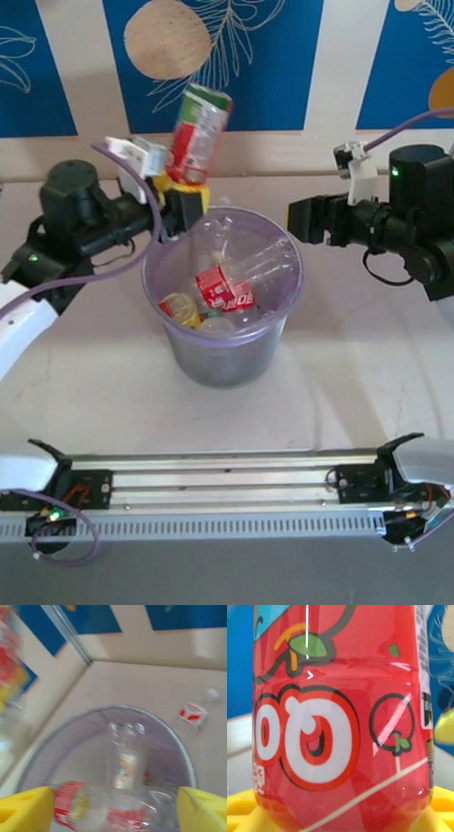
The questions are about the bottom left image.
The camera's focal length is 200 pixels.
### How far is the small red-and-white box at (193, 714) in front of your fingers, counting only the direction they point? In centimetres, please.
37.5cm

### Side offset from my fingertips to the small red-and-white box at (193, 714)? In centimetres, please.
right: 19.1cm

